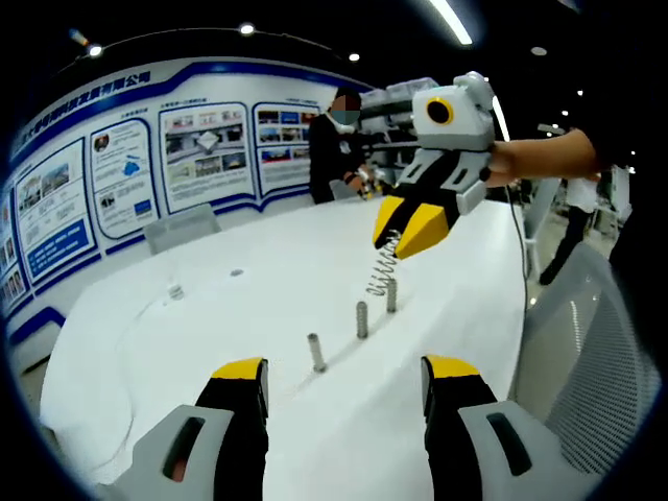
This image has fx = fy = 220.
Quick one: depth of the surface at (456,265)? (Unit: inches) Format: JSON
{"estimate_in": 18.8}
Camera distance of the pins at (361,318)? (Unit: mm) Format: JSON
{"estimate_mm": 284}
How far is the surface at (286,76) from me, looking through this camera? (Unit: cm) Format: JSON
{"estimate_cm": 196.5}
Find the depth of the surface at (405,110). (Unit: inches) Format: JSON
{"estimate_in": 90.8}
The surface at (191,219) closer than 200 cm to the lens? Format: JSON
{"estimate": true}
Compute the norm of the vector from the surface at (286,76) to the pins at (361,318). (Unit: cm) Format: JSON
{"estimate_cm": 289.4}
